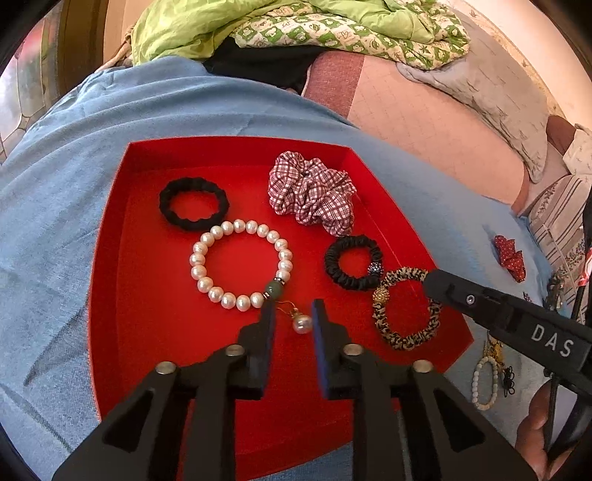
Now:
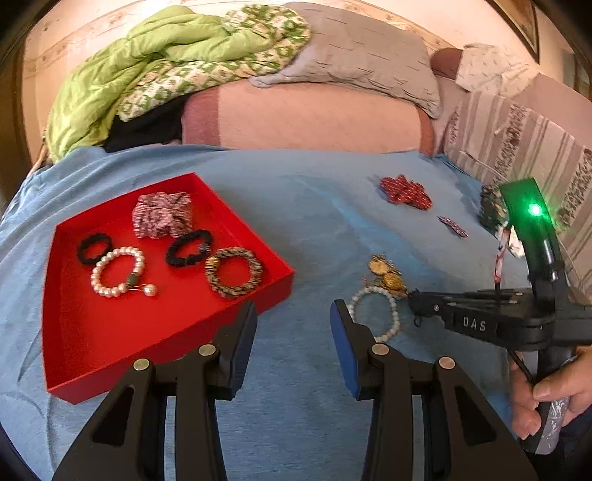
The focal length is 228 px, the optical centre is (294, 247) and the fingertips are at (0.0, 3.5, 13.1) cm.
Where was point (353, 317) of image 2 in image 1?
[477, 383]
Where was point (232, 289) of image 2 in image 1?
[403, 338]
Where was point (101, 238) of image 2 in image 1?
[206, 190]
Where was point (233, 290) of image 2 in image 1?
[403, 341]
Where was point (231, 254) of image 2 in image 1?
[398, 283]
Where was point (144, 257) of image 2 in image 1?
[290, 253]
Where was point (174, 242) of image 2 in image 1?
[334, 243]
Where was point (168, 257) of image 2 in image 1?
[332, 269]
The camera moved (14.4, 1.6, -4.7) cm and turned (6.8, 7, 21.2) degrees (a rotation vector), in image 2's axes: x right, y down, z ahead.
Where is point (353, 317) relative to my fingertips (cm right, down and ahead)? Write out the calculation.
Match in image 1: (477, 383)
Lens distortion: too large to triangulate
Depth ≈ 19.5 cm
Right of the camera ≈ 5.3 cm
Down from the camera ≈ 6.3 cm
Offset = (right, down, depth) − fingertips = (5.3, 6.3, 19.5) − (0.0, 3.5, 13.1) = (5.3, 2.8, 6.4) cm
Between the fingers? no
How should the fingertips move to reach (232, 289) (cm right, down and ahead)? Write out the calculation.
Match in image 1: (403, 338)
Lens distortion: too large to triangulate
Depth ≈ 19.1 cm
Right of the camera ≈ -5.4 cm
Down from the camera ≈ 3.6 cm
Offset = (right, down, depth) − fingertips = (-5.4, 3.6, 19.1) − (0.0, 3.5, 13.1) = (-5.4, 0.1, 6.0) cm
Between the fingers? no
